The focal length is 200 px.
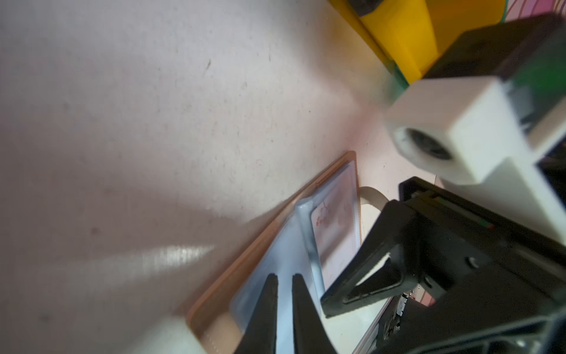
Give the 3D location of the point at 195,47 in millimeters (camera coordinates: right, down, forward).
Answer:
(-32, -42, 71)

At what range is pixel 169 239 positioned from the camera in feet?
0.258

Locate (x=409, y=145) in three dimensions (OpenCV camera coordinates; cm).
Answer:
(5.8, -1.3, 9.2)

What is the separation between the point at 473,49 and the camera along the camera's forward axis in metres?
0.079

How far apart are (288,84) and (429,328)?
0.129 metres

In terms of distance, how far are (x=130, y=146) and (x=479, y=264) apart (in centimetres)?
16.3

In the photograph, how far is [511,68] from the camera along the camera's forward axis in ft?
0.215

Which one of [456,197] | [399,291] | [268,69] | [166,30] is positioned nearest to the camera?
[166,30]

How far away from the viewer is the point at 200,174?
0.267 feet

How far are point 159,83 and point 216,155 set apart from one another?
0.030 meters

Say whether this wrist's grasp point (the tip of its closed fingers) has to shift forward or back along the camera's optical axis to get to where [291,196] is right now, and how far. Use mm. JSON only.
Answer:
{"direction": "forward", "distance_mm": 30}

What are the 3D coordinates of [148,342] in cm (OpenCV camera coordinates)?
(-5.5, 6.3, 7.9)

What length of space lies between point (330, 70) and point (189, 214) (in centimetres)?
11.6

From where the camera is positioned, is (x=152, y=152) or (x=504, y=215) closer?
(x=152, y=152)

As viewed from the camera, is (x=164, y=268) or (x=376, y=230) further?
(x=376, y=230)

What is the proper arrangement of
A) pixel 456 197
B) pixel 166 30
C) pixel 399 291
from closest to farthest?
1. pixel 166 30
2. pixel 456 197
3. pixel 399 291

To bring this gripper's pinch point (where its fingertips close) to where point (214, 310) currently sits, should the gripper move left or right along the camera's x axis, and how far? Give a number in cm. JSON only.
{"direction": "left", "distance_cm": 3.5}

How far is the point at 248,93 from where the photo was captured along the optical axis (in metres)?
0.088

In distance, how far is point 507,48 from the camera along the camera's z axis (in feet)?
0.227

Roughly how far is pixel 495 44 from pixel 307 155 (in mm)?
91

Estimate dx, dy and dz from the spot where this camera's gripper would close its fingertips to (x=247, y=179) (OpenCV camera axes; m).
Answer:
(-0.018, -0.048, 0.003)

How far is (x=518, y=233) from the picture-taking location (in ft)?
0.325

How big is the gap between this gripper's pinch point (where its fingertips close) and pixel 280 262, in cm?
3.3

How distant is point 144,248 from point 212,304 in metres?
0.045

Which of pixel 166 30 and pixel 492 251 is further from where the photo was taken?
pixel 492 251

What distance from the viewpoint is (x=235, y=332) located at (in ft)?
0.361

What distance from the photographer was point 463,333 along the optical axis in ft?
0.274
